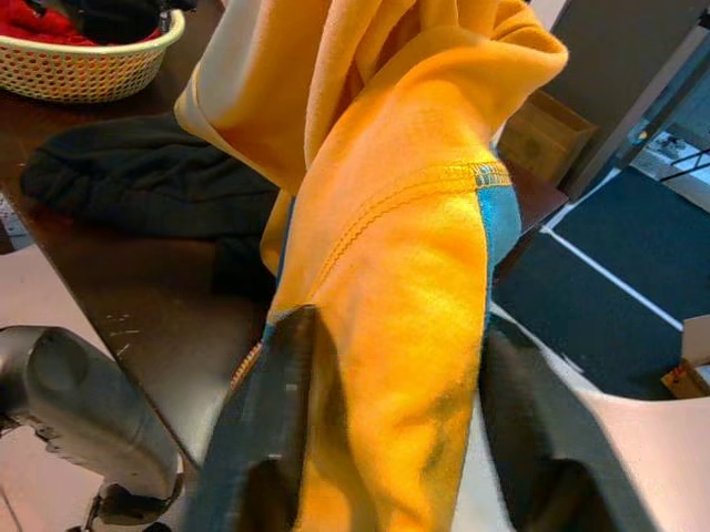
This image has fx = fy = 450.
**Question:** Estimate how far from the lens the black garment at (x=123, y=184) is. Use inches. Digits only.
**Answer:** 18.0

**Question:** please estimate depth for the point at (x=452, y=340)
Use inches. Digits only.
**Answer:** 3.4

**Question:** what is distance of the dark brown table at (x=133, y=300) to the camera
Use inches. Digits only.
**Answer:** 15.7

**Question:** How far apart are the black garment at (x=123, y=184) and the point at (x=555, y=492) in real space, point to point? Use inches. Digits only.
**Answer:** 18.9

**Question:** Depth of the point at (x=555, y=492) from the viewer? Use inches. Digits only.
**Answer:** 2.7

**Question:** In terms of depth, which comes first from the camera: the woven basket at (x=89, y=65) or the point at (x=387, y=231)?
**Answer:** point at (x=387, y=231)

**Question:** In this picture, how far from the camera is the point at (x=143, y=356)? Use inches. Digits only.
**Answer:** 14.5

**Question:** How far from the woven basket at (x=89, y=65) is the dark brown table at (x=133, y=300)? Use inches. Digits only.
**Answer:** 12.0

